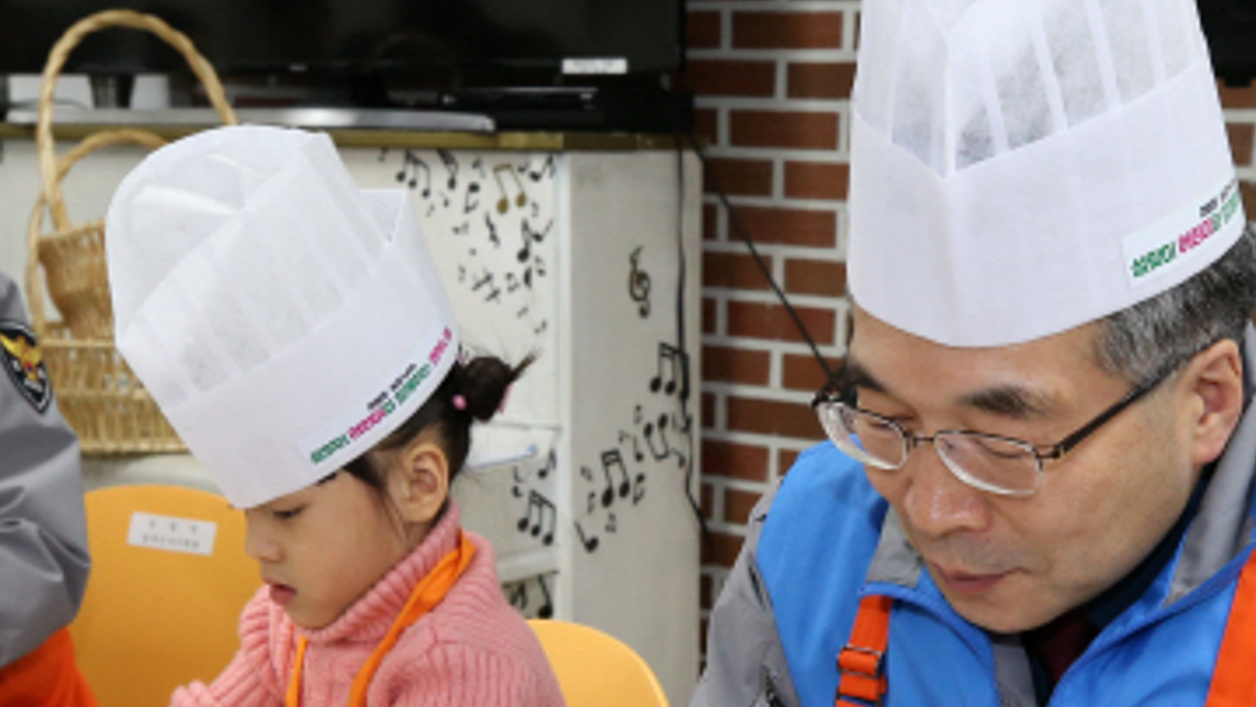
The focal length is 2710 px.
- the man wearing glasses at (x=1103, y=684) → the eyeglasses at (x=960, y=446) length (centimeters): 17
